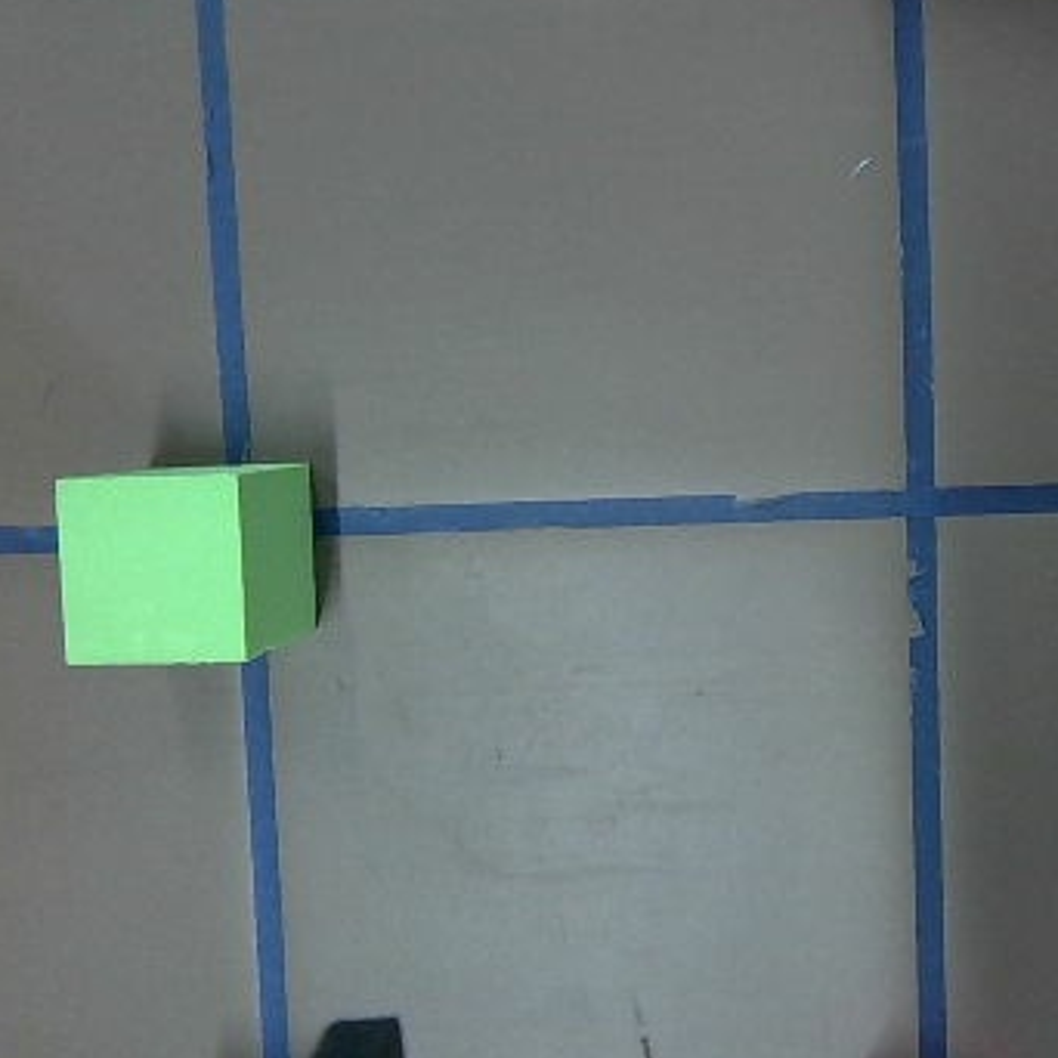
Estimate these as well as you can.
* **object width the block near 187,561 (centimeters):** 7.9
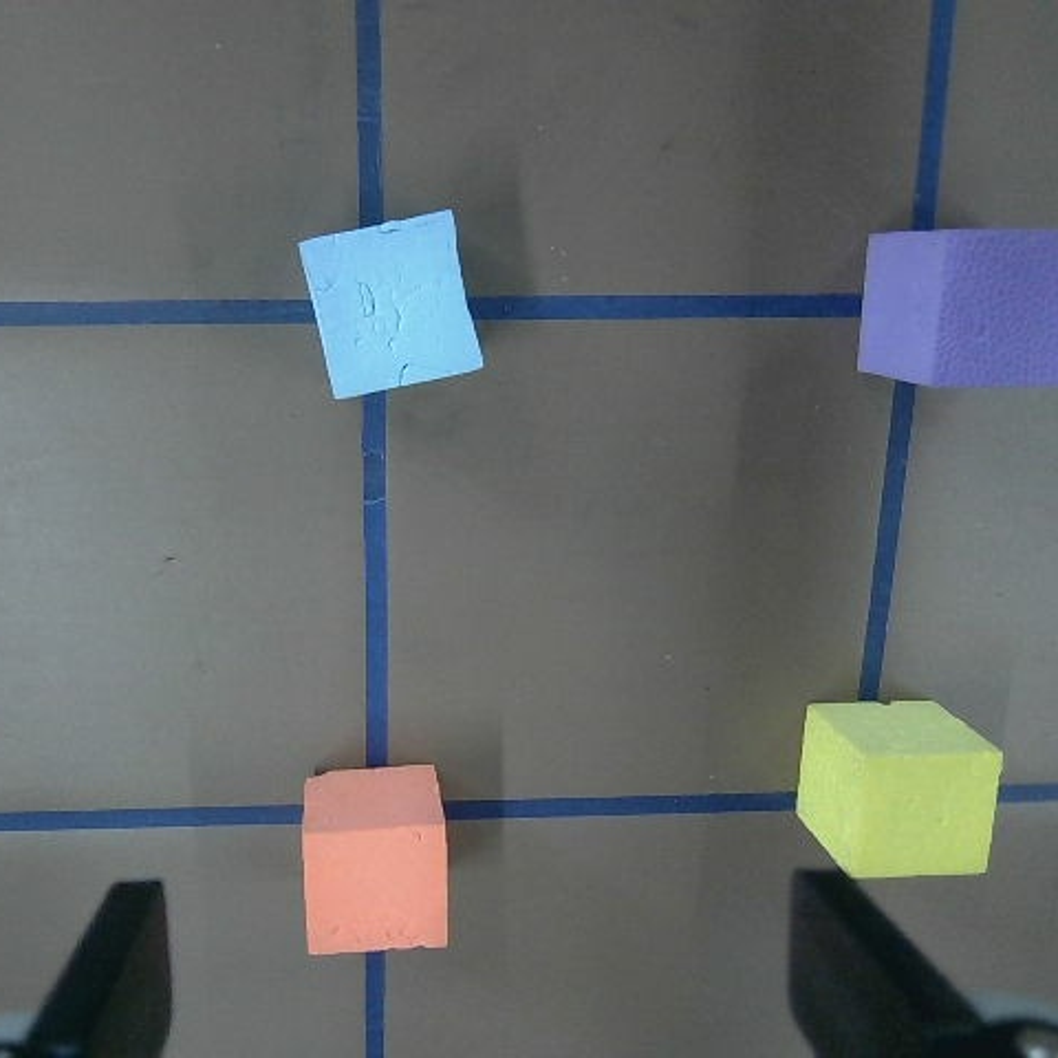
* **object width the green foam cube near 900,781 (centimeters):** 8.6
